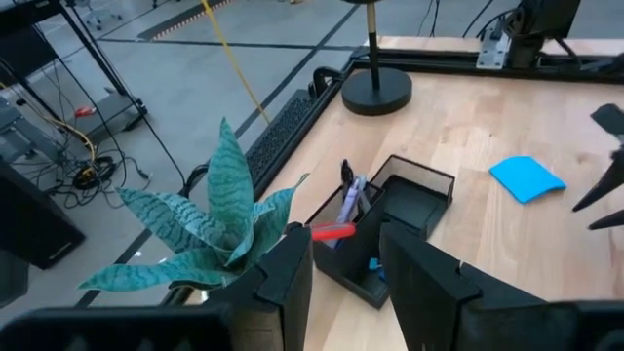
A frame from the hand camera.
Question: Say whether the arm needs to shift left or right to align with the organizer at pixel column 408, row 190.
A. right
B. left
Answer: A

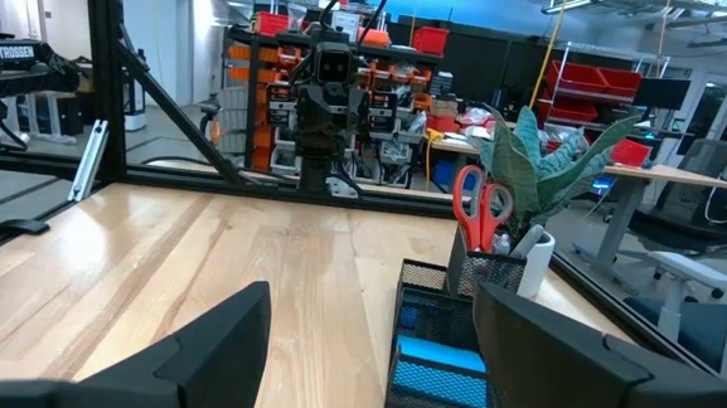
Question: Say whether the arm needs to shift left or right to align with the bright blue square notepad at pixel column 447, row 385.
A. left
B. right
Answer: B

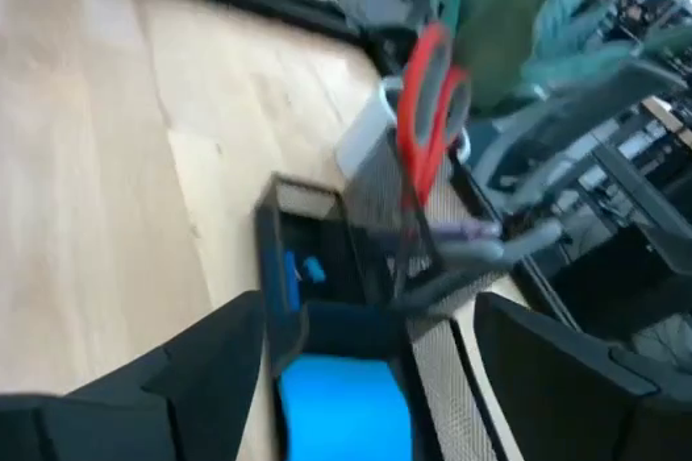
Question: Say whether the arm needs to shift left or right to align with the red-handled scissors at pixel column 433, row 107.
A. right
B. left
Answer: A

